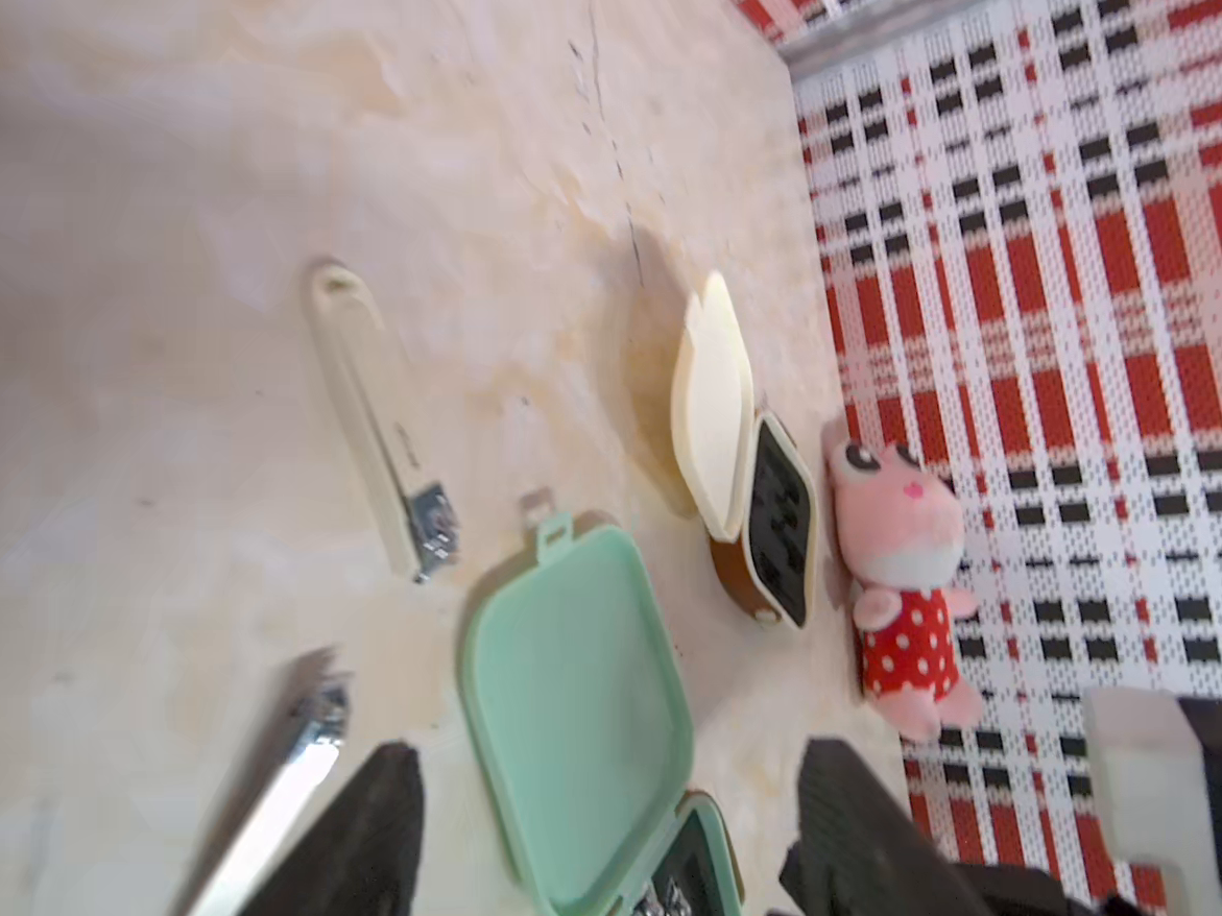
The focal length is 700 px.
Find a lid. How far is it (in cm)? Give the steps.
Location: (567, 659)
Edge pixels: (532, 569), (631, 878)
Size in the image = √((631 - 532)² + (878 - 569)²) = 324 px
Real size ≈ 11.1 cm
Depth = focal length × real size / size in the image = 700 × 11.1 / 324 = 24.0 cm
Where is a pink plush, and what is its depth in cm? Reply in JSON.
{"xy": [901, 533], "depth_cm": 51.8}
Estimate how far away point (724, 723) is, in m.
0.359
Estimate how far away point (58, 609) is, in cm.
13.9
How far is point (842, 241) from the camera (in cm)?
71.9
